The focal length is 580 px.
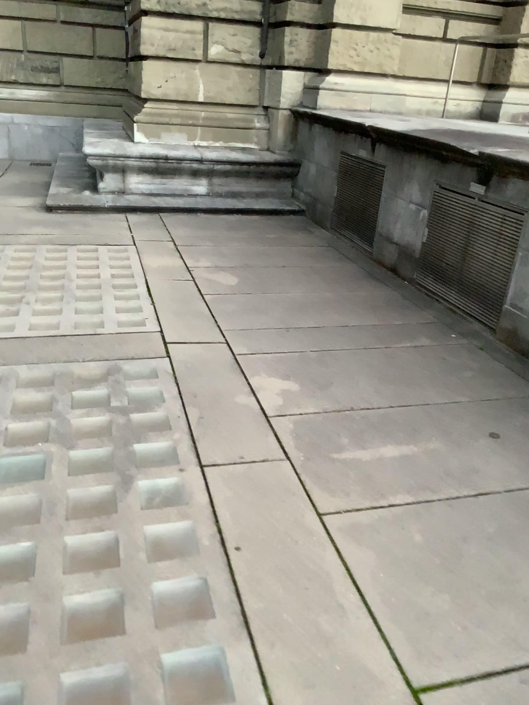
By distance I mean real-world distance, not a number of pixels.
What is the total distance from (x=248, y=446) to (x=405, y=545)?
2.74 ft

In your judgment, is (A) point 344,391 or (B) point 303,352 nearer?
(A) point 344,391

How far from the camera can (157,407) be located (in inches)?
115

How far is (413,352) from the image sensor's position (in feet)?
12.4

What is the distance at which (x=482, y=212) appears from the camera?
424 centimetres

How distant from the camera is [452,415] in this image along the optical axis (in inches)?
120

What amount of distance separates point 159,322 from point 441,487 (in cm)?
219

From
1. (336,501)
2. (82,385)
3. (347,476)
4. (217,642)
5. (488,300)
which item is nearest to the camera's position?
(217,642)

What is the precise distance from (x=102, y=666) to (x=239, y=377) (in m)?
1.84

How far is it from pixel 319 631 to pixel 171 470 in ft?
3.10

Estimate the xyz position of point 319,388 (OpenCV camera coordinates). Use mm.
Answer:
(311, 241, 3229)

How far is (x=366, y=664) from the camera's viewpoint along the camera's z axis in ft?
5.48

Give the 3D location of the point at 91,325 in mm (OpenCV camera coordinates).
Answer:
(-1123, -129, 3801)

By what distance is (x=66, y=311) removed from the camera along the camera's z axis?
399 centimetres

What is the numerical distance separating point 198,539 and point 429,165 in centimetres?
381

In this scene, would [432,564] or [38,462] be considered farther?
[38,462]

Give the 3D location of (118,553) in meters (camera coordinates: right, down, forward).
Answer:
(-0.50, 0.71, 2.00)

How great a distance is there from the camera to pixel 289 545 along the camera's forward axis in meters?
2.09

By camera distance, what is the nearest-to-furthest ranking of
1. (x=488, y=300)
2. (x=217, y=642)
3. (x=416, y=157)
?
1. (x=217, y=642)
2. (x=488, y=300)
3. (x=416, y=157)

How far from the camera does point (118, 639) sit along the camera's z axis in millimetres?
1688

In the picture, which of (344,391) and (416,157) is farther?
(416,157)

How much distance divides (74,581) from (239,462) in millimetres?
868

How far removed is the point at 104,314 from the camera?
3.99 metres
